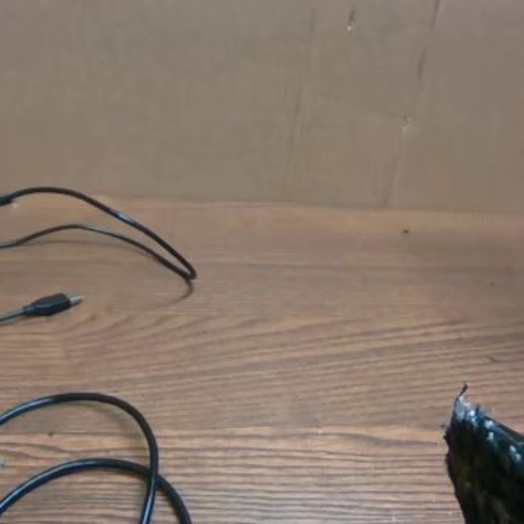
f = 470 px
sideways move to the small plug near (58, 303) = 13.7 centimeters left
end effector to the small plug near (58, 303) axial = 26.2 centimeters
